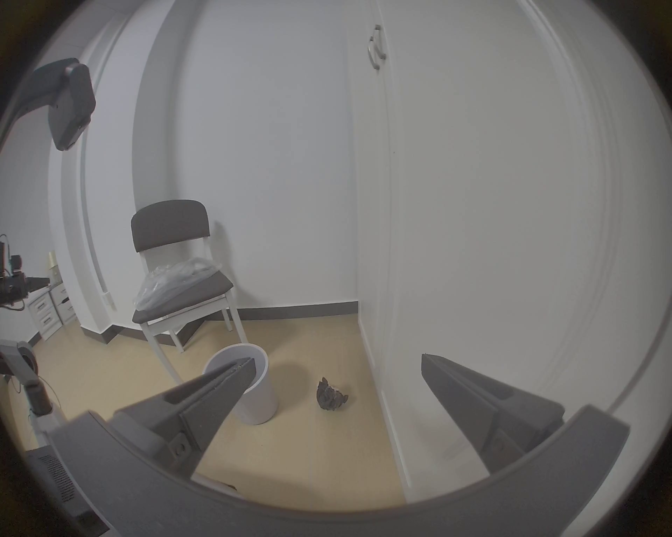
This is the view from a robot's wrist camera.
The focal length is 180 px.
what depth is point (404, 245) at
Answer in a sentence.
In this image, the depth of point (404, 245) is roughly 31.7cm.

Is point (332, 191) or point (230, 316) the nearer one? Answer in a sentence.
Comparing how far point (332, 191) and point (230, 316) are from the camera, the nearer is point (332, 191).

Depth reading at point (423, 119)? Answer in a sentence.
As far as I can tell, point (423, 119) is 18.5cm from the camera.

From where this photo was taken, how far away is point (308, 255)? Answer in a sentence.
Along the camera's viewing axis, point (308, 255) is 100.2cm out.

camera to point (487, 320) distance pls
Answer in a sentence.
As far as I can tell, point (487, 320) is 13.7cm from the camera.

